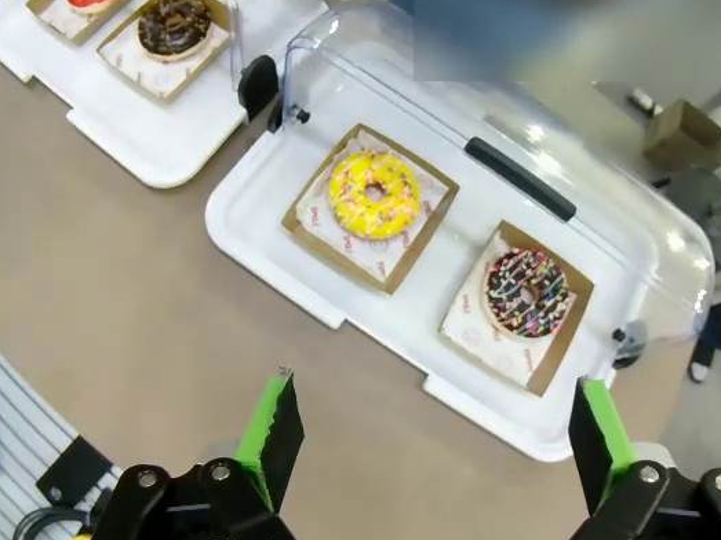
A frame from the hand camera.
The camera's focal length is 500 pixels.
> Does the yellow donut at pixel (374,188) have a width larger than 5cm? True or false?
True.
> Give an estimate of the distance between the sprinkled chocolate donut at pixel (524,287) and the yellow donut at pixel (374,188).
18.6cm.
